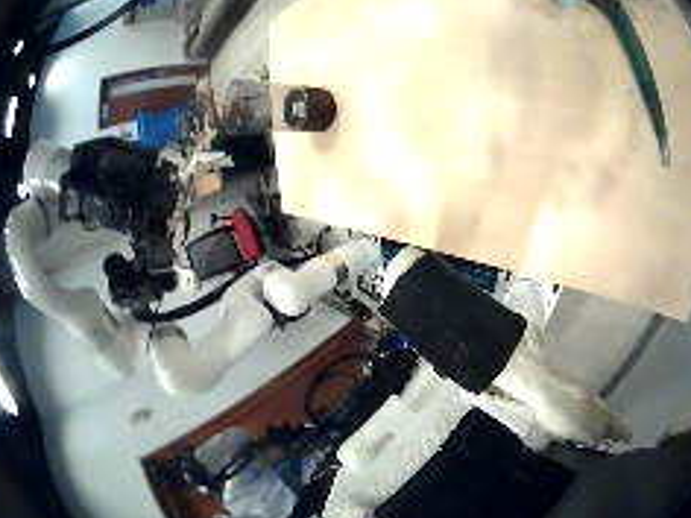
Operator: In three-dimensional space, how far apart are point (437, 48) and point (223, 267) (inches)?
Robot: 96.4
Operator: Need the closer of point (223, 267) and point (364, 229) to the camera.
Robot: point (364, 229)
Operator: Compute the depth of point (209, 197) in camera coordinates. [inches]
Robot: 94.7
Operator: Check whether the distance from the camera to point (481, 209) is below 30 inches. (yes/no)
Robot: yes
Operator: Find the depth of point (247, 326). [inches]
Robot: 16.5
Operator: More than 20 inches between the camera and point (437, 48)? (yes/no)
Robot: no
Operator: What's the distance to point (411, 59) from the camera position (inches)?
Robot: 12.4
